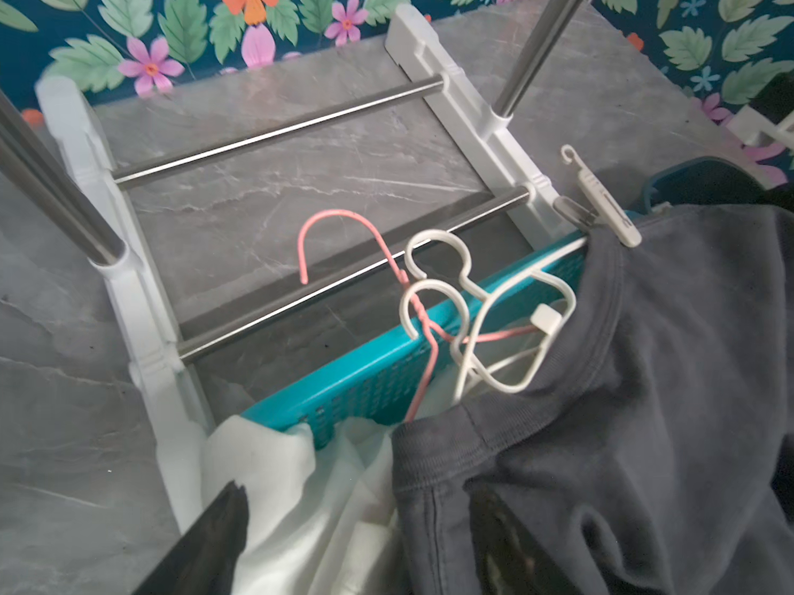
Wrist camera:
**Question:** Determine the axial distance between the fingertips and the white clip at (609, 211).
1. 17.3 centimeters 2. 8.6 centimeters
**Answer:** 1. 17.3 centimeters

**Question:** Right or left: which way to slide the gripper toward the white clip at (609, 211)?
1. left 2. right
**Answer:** 2. right

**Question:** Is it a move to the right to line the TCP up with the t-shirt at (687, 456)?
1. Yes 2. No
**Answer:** 1. Yes

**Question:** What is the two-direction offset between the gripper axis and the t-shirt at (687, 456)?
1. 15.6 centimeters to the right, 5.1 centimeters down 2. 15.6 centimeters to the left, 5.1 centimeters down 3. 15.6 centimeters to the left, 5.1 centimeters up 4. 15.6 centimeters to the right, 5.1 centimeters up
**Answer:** 1. 15.6 centimeters to the right, 5.1 centimeters down

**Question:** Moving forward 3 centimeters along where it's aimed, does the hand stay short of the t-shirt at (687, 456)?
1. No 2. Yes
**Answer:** 2. Yes

